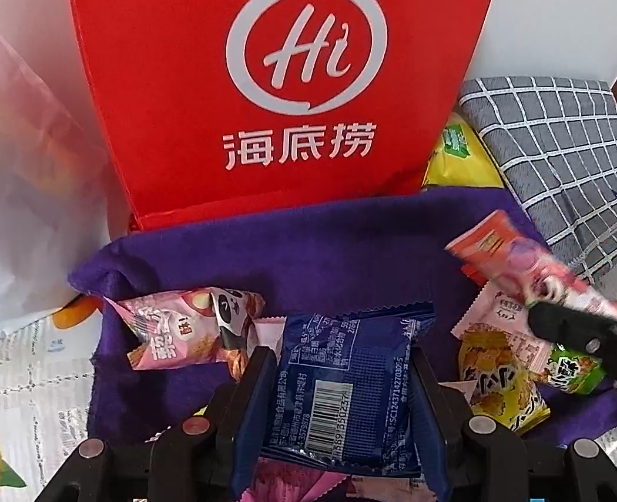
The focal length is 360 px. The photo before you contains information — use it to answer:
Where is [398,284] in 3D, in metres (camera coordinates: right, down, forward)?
(0.065, 0.024, 0.258)

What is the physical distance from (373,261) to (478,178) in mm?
129

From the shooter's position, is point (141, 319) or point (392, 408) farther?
point (141, 319)

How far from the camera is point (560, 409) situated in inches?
7.41

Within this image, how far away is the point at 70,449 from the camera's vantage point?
16.7cm

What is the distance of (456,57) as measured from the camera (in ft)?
0.618

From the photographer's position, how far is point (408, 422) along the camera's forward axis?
0.096m

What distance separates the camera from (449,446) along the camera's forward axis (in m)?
0.066

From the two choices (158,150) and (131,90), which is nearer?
(131,90)

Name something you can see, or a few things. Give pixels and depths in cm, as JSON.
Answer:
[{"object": "purple cloth", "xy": [344, 251], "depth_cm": 27.1}, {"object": "red Haidilao bag", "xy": [280, 33], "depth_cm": 15.2}, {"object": "dark blue snack packet", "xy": [347, 389], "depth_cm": 10.2}, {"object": "long pink-red snack stick", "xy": [544, 274], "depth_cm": 14.0}]

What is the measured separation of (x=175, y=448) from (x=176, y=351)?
105 millimetres

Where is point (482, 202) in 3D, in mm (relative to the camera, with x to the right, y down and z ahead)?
(149, -43, 285)

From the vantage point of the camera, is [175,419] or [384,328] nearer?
[384,328]

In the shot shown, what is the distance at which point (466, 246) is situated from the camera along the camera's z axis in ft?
0.569

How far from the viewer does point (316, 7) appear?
0.476 ft

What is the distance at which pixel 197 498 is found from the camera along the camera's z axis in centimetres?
5.5

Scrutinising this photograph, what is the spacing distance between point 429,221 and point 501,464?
243 mm

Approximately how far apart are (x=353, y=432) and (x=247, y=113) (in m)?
0.164
